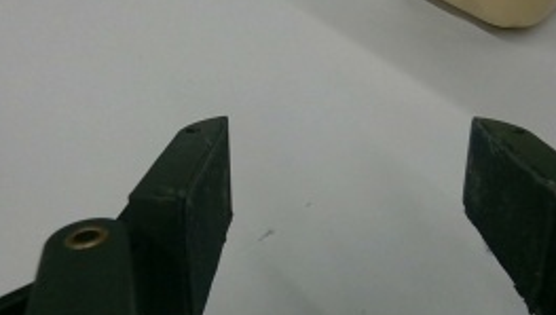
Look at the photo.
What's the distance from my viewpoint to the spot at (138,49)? 22.3 cm.
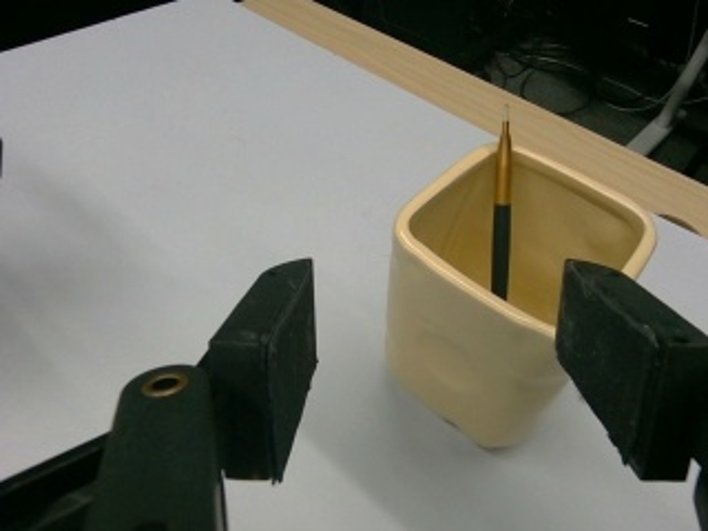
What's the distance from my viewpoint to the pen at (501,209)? 20.6 cm.
